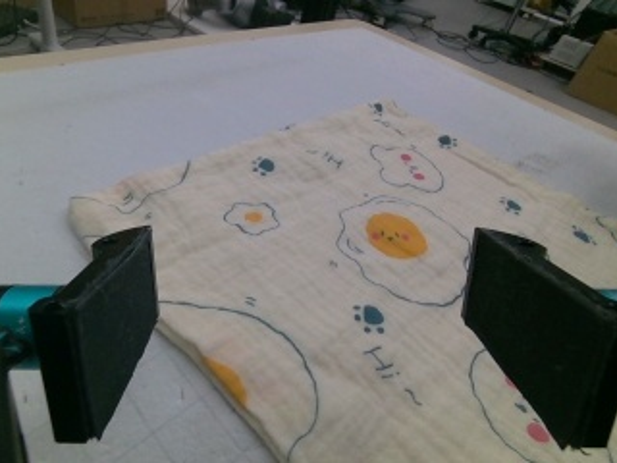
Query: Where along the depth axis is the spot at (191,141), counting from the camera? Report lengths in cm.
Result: roughly 27.1 centimeters
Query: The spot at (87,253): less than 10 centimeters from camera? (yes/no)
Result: no
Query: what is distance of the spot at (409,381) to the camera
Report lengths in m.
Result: roughly 0.176 meters
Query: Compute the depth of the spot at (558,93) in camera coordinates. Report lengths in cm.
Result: roughly 268.6 centimeters
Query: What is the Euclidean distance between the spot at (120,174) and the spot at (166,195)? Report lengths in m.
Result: roughly 0.032 meters
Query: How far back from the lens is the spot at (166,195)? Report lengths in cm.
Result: roughly 22.5 centimeters
